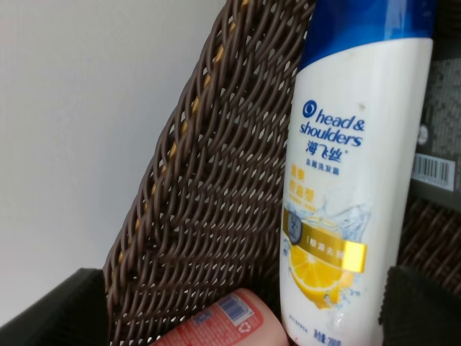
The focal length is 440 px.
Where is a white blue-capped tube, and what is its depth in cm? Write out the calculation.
Pixel: (345, 187)
Endpoints: (286, 159), (409, 180)
Apparent span = √((409 - 286)² + (180 - 159)²) = 125 px
Actual span ≈ 5.5 cm
Depth = focal length · actual span / apparent span = 440 · 5.5 / 125 = 19.4 cm
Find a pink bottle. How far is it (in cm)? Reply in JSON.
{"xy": [231, 321], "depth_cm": 22.9}
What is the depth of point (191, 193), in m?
0.212
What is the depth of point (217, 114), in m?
0.194
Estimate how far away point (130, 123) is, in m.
0.253
